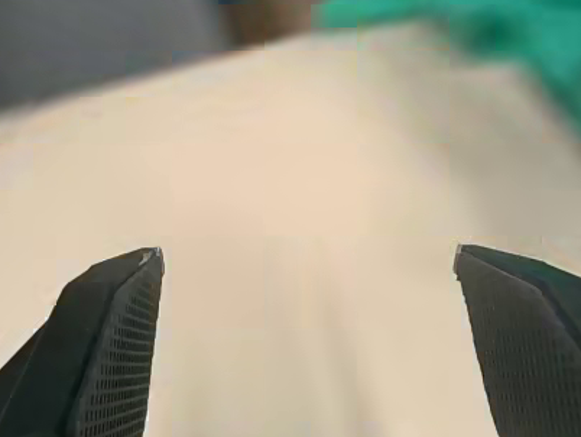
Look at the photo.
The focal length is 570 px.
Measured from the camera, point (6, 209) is 41.7 centimetres away.
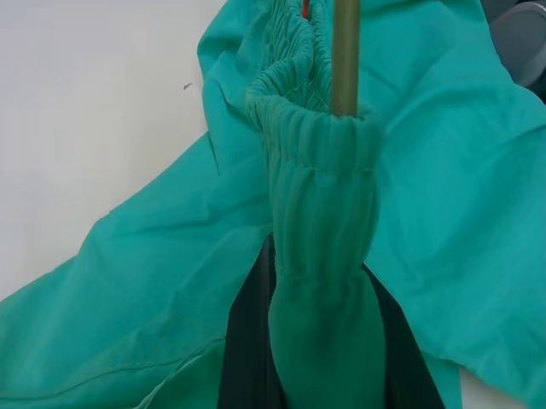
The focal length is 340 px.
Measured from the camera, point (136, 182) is 18.9 centimetres away.
